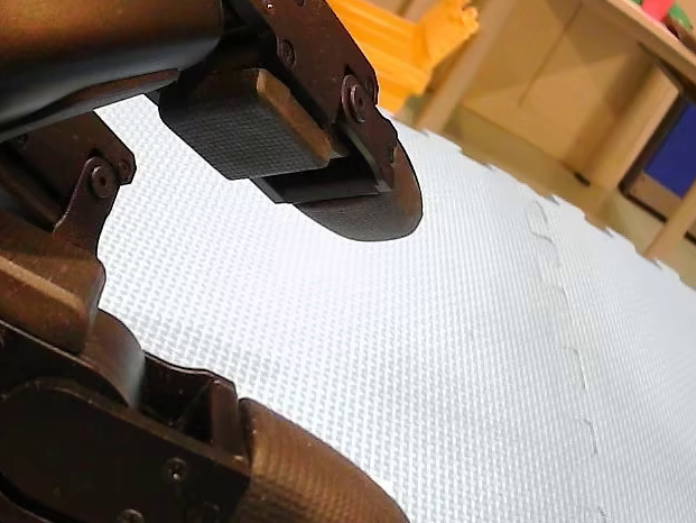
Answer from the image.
The distance between the lens and the spot at pixel (274, 227) is 356 mm.
Depth comparison of the spot at pixel (687, 333) and the spot at pixel (685, 276): the farther is the spot at pixel (685, 276).
Seen from the camera, the spot at pixel (390, 405) lies at a depth of 294 mm.
